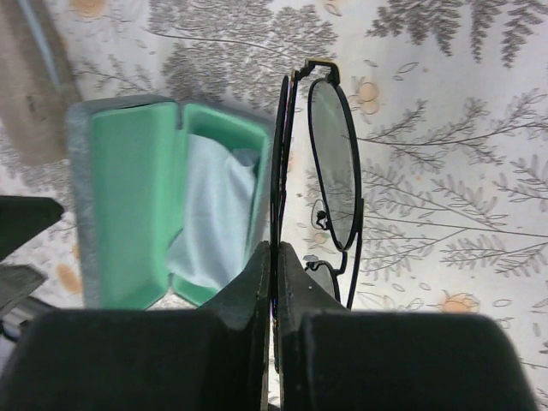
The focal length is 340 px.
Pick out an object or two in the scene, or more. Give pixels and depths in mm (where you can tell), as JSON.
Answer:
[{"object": "thin dark wire-frame sunglasses", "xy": [334, 171]}, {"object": "light-blue cloth", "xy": [215, 214], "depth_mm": 225}]

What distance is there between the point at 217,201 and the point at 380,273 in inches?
4.46

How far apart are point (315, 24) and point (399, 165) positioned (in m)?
0.087

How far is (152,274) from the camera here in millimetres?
268

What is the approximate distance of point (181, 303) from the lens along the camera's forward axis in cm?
30.7

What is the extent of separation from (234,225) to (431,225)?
0.394ft

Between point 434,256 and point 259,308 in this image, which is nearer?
point 259,308

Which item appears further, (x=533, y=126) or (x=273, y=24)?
(x=273, y=24)

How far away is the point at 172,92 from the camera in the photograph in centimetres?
23.1

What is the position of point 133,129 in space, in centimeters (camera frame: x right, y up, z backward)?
(-8.1, 4.4, -18.7)

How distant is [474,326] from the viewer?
32mm

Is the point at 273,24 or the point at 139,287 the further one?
the point at 139,287

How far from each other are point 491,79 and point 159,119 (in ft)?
0.584

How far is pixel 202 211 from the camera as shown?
8.85 inches

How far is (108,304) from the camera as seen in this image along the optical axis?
222mm

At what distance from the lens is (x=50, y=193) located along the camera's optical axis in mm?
340

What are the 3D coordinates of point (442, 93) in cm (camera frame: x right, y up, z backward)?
(8.0, 5.6, -16.2)

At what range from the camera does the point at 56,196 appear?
339 mm
